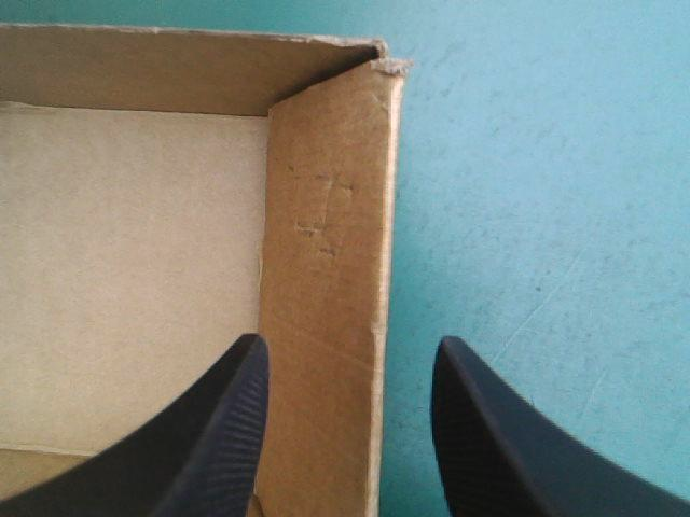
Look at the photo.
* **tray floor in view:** yes
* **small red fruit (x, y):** not found
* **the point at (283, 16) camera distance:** 26 cm
